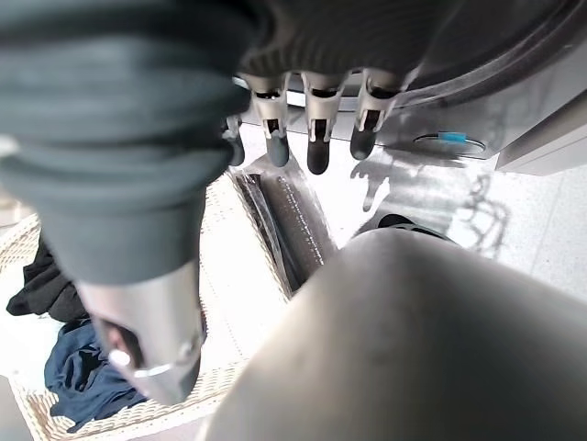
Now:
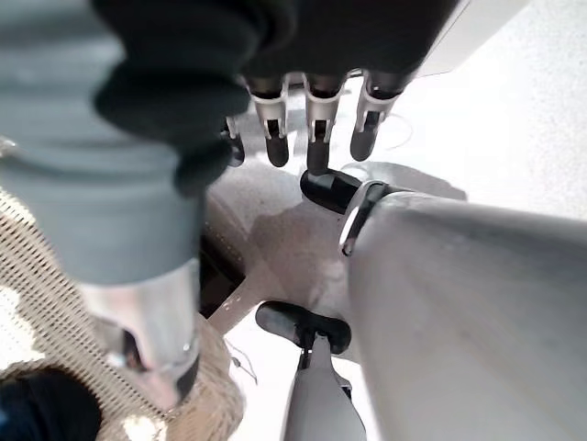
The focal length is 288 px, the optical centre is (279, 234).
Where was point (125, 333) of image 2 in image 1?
on the gripper
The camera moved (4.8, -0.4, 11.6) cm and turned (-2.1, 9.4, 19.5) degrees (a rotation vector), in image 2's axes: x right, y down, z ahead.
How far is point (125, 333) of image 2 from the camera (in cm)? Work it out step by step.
Same point in image 1: it moves with the camera, so can't triangulate
Estimated depth ~ 6.2 cm
